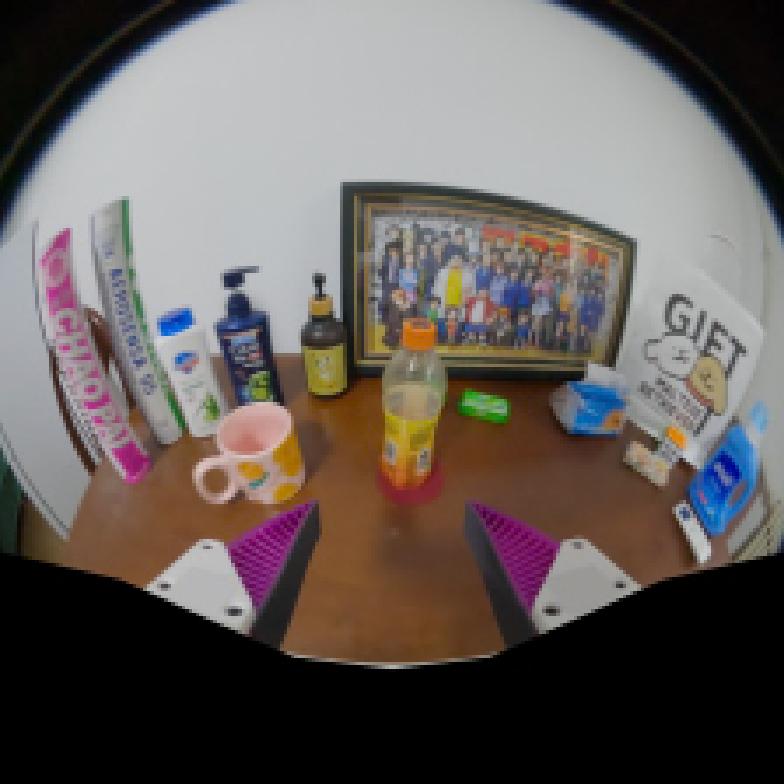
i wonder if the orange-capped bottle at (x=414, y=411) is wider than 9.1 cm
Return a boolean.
False
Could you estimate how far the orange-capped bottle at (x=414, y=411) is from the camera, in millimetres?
Roughly 286 mm
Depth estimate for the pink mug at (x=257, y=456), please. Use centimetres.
Roughly 29.1 cm
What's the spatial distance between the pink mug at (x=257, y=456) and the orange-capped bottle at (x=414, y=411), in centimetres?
Roughly 16.9 cm
